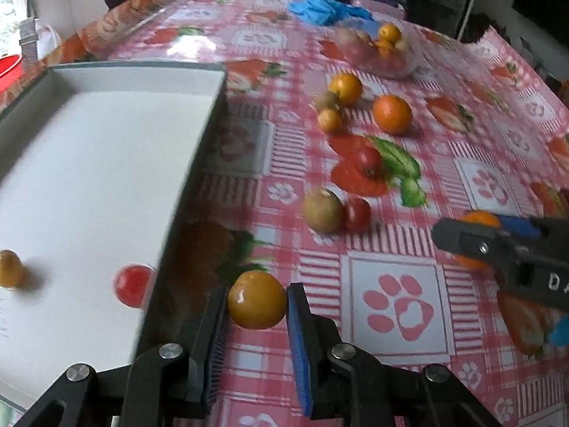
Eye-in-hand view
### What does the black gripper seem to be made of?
It looks like it is made mostly of black plastic, with metal screws.

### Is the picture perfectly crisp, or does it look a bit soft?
A bit soft

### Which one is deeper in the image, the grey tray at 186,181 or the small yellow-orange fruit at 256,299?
grey tray

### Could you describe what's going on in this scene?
A black two-fingered gripper is holding a small round yellow-orange fruit over a table with a pink patterned cloth. A pale tray with a dark rim sits on the left with a couple of small fruits in it, and more round fruits are scattered across the cloth. Part of another black gripper shows at the right edge.

